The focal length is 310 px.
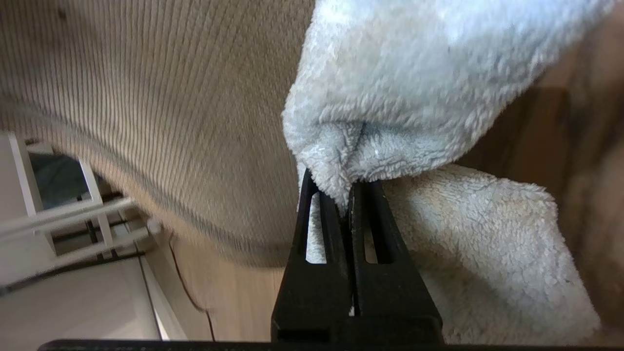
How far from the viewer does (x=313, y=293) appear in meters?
0.079

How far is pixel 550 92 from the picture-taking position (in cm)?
14.9

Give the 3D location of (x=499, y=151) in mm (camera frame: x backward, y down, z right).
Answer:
(-170, -17, 103)

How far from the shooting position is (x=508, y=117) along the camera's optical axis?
0.535 ft

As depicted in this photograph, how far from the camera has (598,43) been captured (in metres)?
0.132

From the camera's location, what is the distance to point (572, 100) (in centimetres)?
14.5

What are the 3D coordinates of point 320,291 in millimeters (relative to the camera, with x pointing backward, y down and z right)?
(-79, 27, 2)

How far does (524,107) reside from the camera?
15.8cm

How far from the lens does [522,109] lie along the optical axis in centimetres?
15.8

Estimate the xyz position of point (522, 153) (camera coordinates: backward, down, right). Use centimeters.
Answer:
(-16.4, -1.6, 11.1)

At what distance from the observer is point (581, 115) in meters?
0.144

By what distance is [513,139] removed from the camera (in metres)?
0.165
